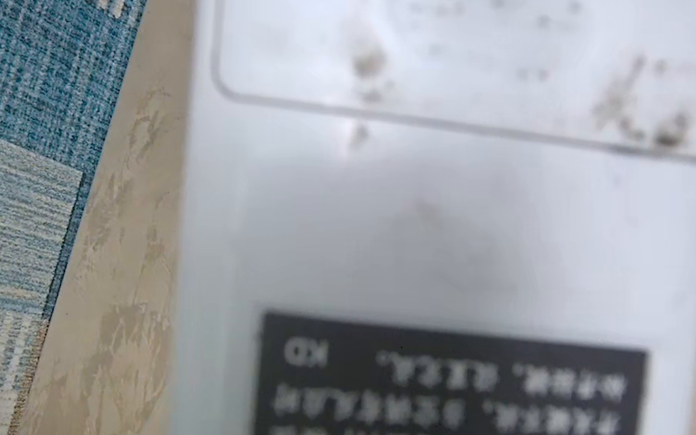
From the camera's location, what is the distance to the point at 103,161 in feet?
1.579

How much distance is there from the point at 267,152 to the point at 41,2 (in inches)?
21.00

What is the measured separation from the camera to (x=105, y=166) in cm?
47.7

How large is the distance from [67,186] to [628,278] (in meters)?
0.542

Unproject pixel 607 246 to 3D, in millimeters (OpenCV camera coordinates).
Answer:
(25, 3, 48)

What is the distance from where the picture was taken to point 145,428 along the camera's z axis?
0.352 m

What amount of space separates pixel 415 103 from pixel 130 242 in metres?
0.413

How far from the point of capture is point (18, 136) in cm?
48.2

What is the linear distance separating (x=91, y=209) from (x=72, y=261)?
0.148ft

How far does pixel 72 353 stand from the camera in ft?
1.403

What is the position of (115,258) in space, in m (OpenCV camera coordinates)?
(-0.183, 0.034, 0.430)

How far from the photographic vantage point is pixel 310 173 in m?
0.050

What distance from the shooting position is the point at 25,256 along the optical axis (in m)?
0.485

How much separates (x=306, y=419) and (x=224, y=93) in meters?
0.030

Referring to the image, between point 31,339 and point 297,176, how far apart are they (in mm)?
532

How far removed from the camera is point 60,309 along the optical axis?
458 mm

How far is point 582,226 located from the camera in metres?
0.049

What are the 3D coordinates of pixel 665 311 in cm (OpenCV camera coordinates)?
(3.2, 0.9, 4.8)
